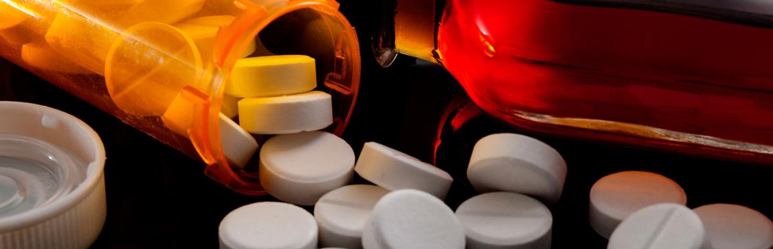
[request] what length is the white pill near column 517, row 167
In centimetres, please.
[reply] Approx. 1.2 centimetres.
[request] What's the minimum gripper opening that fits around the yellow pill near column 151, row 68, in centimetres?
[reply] Approx. 1.2 centimetres.
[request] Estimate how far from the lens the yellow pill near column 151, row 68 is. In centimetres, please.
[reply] Approx. 15.6 centimetres.
